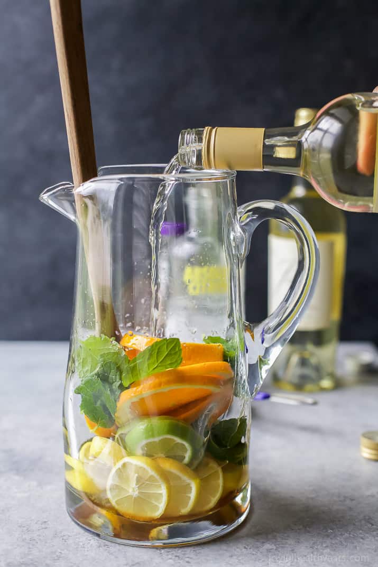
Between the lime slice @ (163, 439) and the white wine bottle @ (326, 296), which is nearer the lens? The lime slice
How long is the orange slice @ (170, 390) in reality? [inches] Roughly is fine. 3 in
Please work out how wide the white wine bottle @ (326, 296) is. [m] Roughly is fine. 0.08 m
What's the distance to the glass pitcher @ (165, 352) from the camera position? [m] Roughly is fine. 0.68 m
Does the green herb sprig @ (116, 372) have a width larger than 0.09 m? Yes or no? No
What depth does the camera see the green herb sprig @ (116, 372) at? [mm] 685 mm
